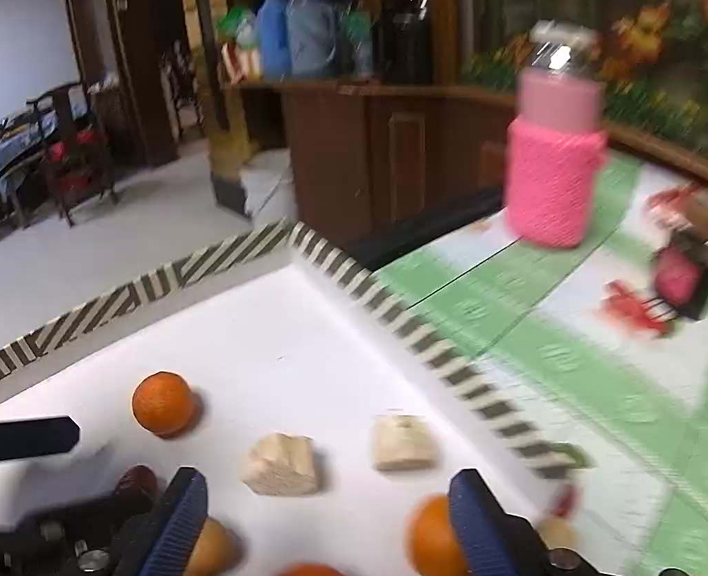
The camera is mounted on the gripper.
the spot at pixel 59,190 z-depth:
241.0 centimeters
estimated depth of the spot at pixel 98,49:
330.9 centimeters
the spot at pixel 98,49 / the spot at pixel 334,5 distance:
359.8 centimeters
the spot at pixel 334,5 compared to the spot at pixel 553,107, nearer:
the spot at pixel 553,107
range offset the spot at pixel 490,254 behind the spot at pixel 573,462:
15.5 centimeters
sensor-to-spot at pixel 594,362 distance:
22.8 centimeters
